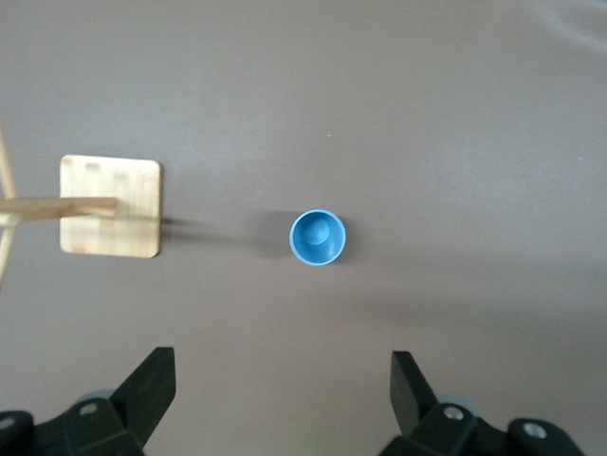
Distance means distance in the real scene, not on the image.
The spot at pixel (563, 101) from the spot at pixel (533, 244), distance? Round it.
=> ~0.25 meters
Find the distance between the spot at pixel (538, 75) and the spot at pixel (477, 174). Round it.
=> ~0.19 meters
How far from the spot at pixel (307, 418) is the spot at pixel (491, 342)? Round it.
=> ~0.36 meters
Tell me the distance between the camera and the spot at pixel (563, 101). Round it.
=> ~0.62 meters
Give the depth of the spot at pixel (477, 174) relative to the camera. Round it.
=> ~0.62 meters
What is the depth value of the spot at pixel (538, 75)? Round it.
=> ~0.61 meters
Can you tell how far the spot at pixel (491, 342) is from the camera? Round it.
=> ~0.66 meters
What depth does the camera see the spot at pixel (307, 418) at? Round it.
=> ~0.66 meters
